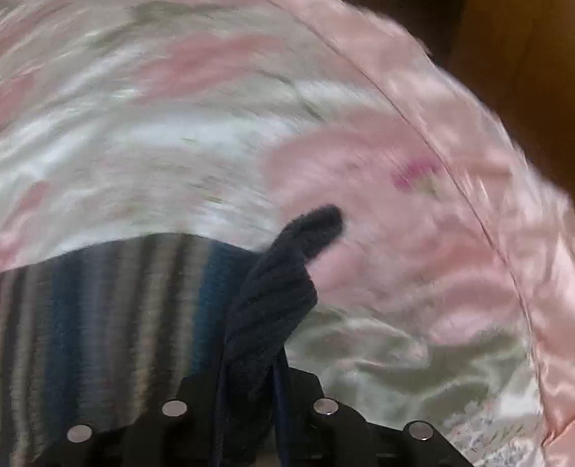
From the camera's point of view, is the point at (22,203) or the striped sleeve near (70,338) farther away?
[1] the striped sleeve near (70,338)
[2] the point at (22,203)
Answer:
[2] the point at (22,203)
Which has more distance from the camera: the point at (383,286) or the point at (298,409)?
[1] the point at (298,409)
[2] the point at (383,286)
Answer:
[2] the point at (383,286)
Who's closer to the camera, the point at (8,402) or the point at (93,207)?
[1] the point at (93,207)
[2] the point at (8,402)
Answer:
[2] the point at (8,402)
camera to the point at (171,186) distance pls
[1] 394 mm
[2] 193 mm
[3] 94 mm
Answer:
[2] 193 mm
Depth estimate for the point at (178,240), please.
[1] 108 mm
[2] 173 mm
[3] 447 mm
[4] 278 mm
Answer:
[2] 173 mm
